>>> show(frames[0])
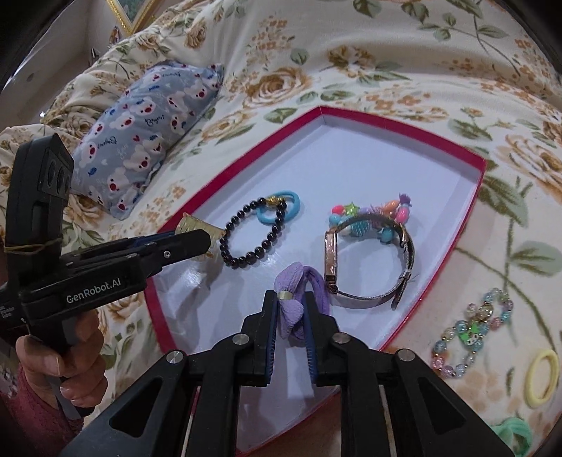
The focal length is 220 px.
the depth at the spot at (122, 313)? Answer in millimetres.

around 272 mm

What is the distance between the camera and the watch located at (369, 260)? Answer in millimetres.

around 140 mm

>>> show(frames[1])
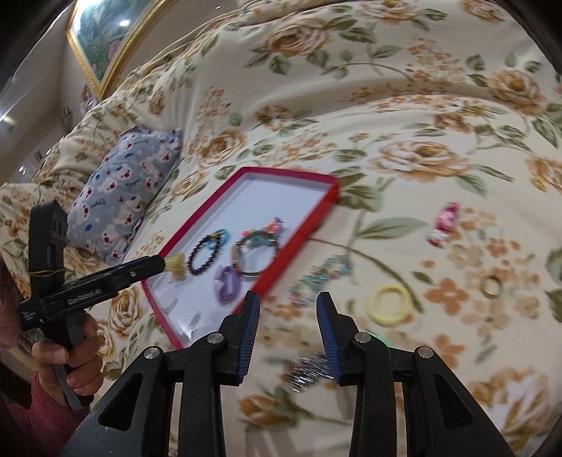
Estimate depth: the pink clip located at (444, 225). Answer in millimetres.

around 181 mm

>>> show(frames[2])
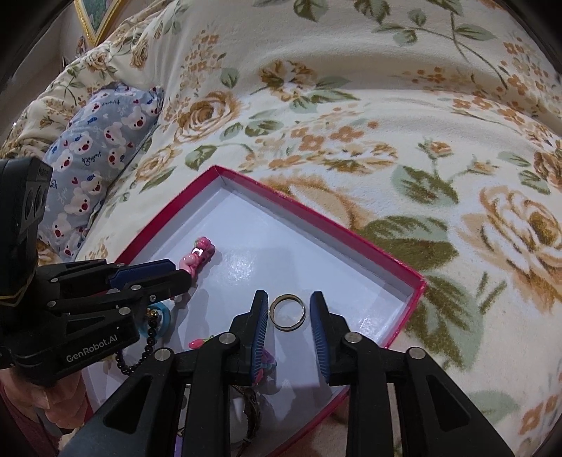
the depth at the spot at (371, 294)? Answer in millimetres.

around 124 mm

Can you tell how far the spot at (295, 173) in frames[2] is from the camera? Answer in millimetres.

around 220 mm

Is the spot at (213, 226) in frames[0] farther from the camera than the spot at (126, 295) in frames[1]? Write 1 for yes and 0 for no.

0

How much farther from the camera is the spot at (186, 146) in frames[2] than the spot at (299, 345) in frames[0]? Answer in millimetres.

246 mm

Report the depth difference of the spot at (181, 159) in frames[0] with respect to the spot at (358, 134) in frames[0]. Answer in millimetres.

around 231 mm

